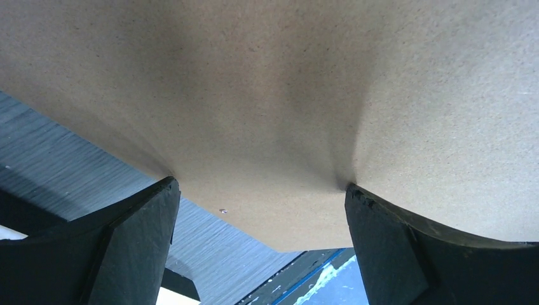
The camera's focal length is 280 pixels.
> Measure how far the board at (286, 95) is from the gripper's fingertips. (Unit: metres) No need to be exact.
0.06 m
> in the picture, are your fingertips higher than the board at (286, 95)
no
